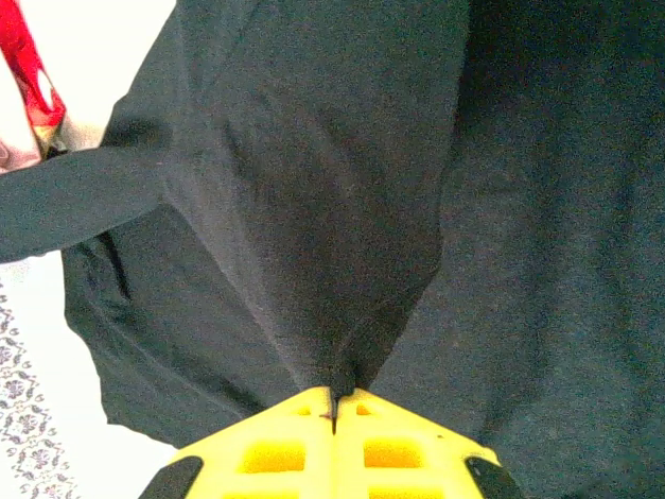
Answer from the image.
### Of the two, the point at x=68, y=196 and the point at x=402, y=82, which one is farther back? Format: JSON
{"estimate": "point at x=68, y=196"}

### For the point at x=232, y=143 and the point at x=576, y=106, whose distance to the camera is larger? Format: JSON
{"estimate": "point at x=232, y=143"}

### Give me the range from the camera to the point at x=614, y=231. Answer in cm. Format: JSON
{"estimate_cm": 15.2}

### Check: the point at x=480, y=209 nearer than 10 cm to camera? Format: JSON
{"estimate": false}

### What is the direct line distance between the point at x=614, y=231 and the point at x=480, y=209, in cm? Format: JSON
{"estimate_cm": 5.1}

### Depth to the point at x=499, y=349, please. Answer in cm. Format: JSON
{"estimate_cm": 19.3}

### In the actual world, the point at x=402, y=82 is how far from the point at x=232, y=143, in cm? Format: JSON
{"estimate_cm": 9.3}

